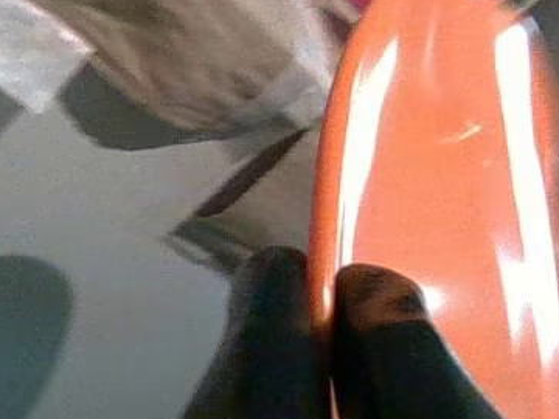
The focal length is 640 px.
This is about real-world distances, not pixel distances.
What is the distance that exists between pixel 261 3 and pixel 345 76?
1.038ft

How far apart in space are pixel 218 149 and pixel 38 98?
13.6 centimetres

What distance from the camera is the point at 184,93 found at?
0.407 metres

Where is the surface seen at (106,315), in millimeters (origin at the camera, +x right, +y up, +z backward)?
(-164, -101, -588)

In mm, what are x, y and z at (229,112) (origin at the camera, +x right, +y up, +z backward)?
(-34, 64, -426)

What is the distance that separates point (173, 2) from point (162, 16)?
0.011 meters

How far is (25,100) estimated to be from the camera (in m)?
0.383

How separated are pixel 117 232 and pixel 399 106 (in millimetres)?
401

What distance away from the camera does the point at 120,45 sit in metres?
0.387

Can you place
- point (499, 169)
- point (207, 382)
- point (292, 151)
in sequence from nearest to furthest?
point (207, 382), point (499, 169), point (292, 151)

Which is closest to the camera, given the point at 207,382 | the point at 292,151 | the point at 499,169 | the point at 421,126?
the point at 207,382

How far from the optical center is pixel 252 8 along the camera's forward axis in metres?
0.385

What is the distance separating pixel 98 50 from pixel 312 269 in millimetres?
337

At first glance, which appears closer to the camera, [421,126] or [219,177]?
[421,126]

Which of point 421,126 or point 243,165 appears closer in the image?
point 421,126

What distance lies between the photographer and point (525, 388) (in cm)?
20.0

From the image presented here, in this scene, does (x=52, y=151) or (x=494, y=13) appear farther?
(x=52, y=151)

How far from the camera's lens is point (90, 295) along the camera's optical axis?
570 mm

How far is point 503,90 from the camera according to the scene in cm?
20.3

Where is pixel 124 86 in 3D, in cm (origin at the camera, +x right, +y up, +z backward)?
(-9.8, 7.8, -40.1)

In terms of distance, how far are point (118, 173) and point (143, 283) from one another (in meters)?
0.126

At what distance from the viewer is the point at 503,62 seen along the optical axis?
0.667 feet

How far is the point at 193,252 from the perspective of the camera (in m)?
0.539
